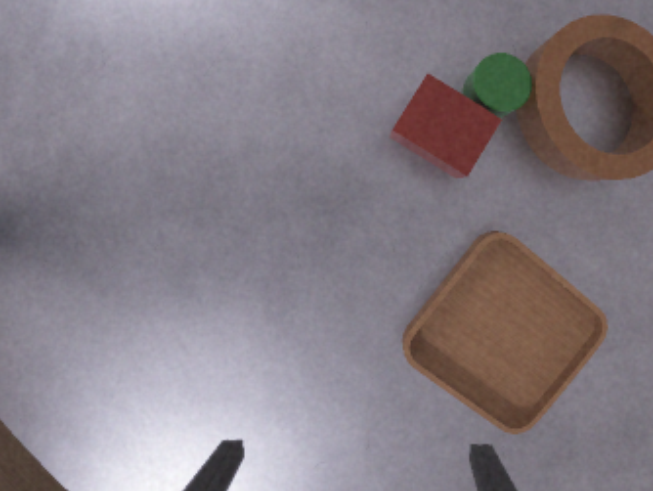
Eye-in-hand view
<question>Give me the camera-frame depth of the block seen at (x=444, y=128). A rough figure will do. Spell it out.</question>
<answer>Twelve inches</answer>
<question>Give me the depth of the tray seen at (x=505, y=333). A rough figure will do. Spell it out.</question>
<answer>Fourteen inches</answer>
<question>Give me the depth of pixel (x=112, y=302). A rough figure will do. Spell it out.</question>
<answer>Fifteen inches</answer>
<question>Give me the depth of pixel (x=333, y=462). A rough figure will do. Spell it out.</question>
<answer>Fifteen inches</answer>
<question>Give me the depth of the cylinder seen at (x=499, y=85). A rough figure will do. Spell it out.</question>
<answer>Twelve inches</answer>
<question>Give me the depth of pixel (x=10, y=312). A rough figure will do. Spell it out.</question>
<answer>Fifteen inches</answer>
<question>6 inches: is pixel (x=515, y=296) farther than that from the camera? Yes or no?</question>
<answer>Yes</answer>
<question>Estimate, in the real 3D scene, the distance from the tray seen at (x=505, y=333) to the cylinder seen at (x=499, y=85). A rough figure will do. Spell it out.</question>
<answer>Seven inches</answer>
